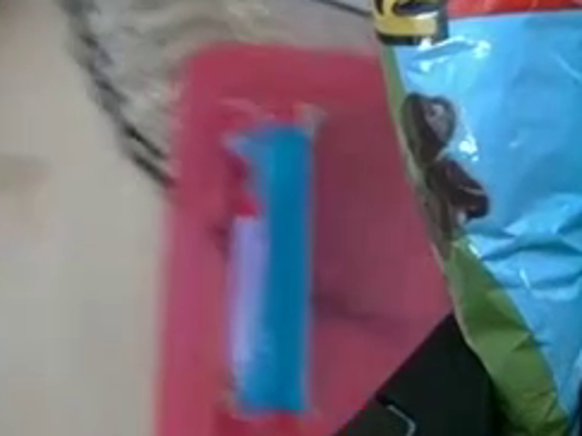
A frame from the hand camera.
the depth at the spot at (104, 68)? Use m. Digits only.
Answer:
0.342
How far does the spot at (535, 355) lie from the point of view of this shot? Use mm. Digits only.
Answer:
77
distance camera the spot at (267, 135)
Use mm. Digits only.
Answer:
309
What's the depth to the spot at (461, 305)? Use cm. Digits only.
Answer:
8.2
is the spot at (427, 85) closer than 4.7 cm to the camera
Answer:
No
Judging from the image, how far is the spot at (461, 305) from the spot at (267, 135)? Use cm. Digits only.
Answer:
23.2
